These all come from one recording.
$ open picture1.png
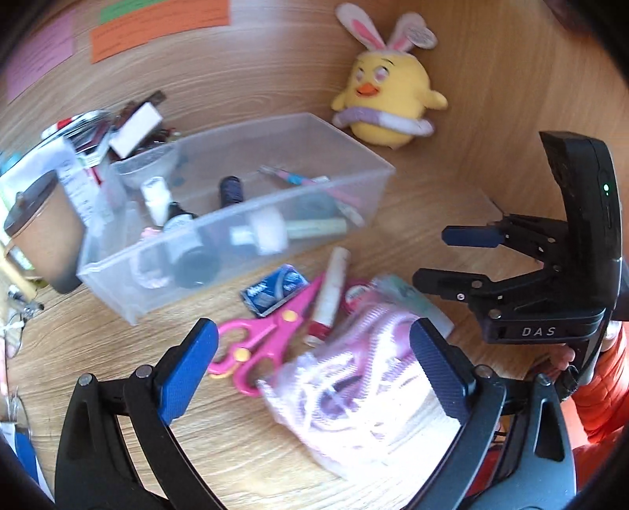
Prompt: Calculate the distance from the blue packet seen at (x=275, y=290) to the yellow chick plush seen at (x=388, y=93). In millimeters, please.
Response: roughly 316 millimeters

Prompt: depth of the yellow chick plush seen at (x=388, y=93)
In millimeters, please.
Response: Maybe 286 millimeters.

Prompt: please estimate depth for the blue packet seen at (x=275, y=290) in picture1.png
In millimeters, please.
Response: About 186 millimeters.

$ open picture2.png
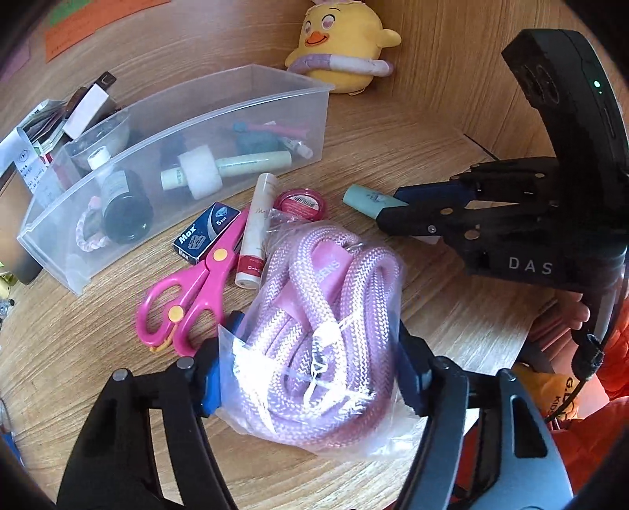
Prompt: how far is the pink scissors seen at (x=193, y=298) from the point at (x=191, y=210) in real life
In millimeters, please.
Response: I get 74 millimeters.

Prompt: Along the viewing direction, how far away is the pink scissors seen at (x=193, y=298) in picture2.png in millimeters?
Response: Approximately 125 millimeters.

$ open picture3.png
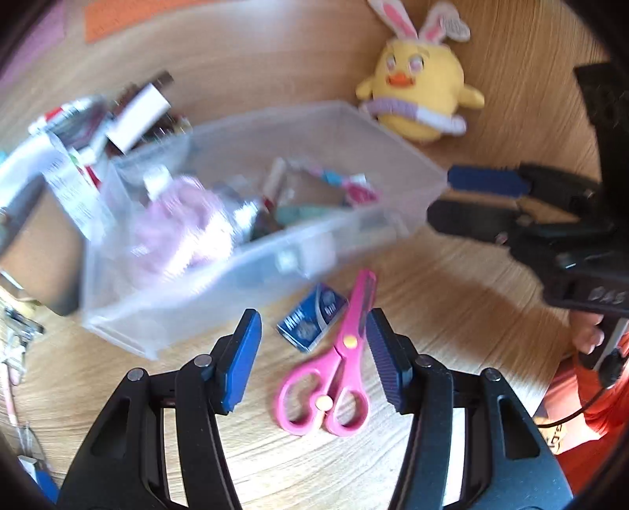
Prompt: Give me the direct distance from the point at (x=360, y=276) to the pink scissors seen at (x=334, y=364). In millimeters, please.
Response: I get 72 millimeters.

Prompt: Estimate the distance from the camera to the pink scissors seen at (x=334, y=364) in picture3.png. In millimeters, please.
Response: I'd estimate 144 millimeters.

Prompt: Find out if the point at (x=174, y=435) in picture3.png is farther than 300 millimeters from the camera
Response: No

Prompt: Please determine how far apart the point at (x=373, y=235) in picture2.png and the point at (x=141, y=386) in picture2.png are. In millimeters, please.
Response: I'd say 155 millimeters.

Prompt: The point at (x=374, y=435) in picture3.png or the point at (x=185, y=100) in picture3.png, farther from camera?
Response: It's the point at (x=185, y=100) in picture3.png.

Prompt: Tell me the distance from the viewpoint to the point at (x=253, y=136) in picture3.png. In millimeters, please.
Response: I'd estimate 217 millimeters.

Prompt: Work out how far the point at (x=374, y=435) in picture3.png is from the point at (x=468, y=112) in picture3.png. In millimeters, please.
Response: It's about 453 millimeters.

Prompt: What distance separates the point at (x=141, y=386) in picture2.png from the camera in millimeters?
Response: Somewhere near 61 millimeters.

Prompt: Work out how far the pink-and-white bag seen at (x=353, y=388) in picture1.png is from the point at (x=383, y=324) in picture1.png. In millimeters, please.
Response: Looks like 44 millimeters.

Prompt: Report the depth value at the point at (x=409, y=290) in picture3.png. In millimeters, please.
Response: Around 188 millimeters.

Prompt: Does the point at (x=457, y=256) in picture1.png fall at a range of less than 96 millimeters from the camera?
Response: No

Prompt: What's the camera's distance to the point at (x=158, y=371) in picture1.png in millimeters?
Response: Roughly 65 millimeters.

